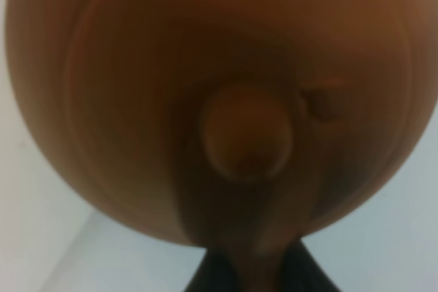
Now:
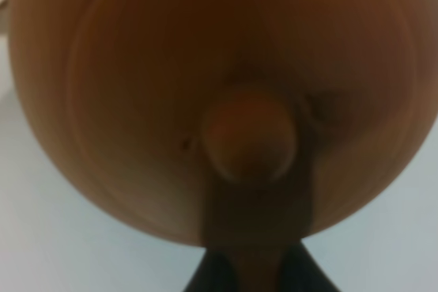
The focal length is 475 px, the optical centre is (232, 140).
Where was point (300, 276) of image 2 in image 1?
on the gripper
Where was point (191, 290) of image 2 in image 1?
on the gripper
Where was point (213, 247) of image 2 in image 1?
on the gripper
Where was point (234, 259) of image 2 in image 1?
on the gripper
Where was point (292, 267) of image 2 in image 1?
on the gripper
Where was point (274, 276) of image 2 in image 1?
on the gripper
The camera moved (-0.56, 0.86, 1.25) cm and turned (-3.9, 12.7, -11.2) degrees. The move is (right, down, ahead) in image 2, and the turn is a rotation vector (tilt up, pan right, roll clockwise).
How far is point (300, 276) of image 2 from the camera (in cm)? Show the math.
In image 1: it moves with the camera, so can't triangulate
Depth ≈ 9.4 cm
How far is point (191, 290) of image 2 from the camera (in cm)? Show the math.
In image 1: it moves with the camera, so can't triangulate
Depth ≈ 9.1 cm
